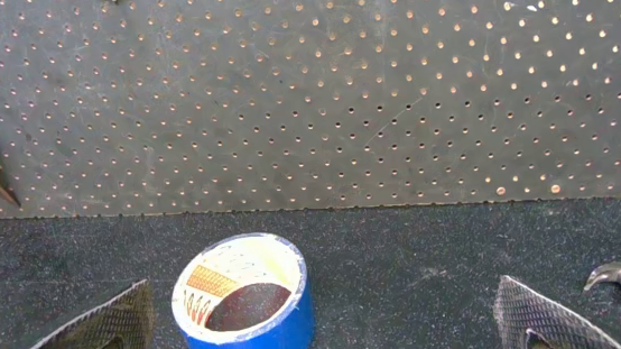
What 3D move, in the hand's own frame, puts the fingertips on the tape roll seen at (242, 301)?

0.067 m left, then 0.153 m down, then 0.130 m forward

